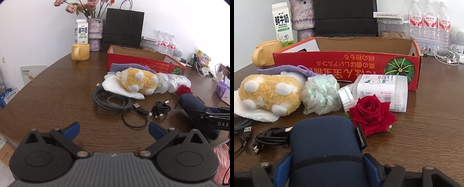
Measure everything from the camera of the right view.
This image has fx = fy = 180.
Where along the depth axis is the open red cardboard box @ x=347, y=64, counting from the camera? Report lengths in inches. 13.5 inches
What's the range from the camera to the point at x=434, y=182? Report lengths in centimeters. 7.5 centimeters
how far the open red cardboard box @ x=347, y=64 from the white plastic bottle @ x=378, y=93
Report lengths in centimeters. 11.7 centimeters
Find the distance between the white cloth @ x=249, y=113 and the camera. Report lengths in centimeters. 24.2 centimeters
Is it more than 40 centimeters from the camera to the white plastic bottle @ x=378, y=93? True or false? false
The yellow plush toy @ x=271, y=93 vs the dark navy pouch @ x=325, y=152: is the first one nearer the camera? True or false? false
